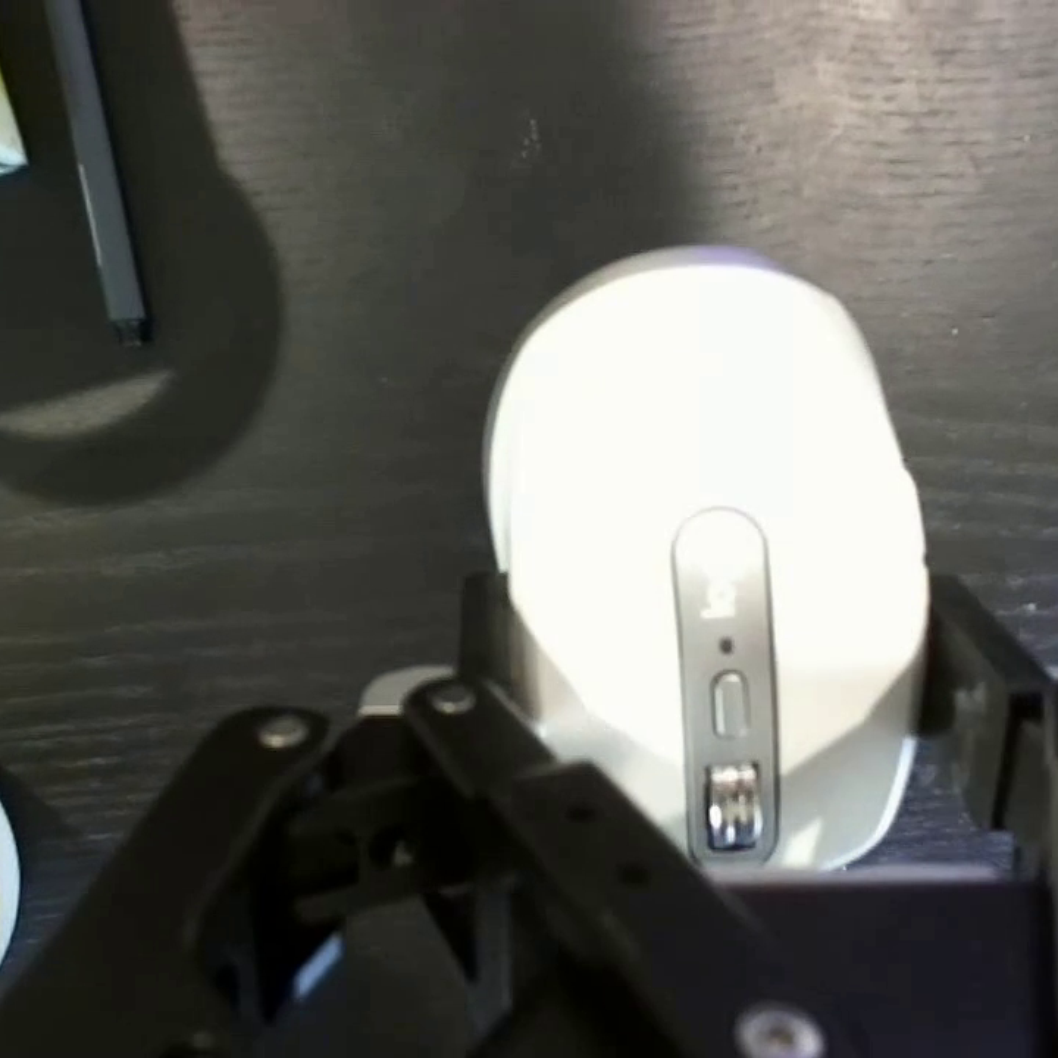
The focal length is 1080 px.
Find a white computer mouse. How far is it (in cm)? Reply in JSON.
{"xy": [697, 479], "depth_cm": 14.9}
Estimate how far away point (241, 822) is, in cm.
10.0
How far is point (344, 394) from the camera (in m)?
0.282
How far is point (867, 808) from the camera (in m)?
0.151
